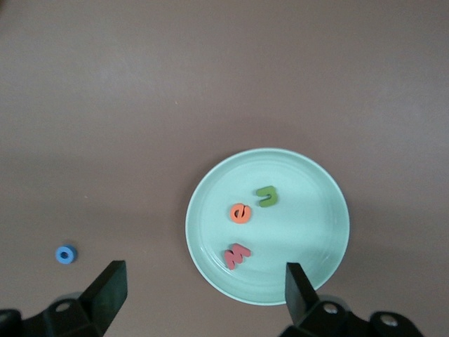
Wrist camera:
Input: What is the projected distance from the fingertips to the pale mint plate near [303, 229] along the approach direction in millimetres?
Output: approximately 181 millimeters
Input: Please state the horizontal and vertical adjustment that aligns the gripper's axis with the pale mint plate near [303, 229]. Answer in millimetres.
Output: right 112 millimeters, down 39 millimeters
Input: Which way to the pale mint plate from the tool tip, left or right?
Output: right
